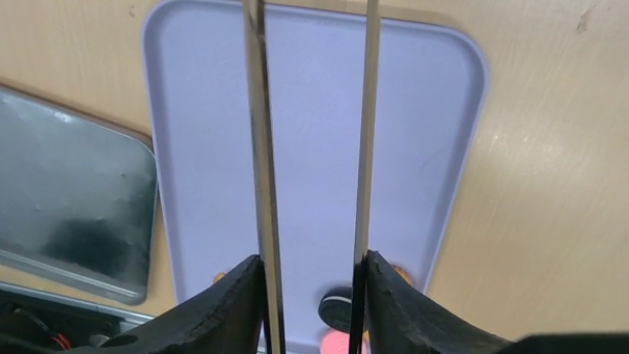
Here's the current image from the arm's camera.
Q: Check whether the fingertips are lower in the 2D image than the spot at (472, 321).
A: no
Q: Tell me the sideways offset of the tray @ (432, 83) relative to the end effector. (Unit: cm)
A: 7cm right
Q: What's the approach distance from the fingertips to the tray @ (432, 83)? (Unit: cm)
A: roughly 15cm
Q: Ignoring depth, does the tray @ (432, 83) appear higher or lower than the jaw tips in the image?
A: higher
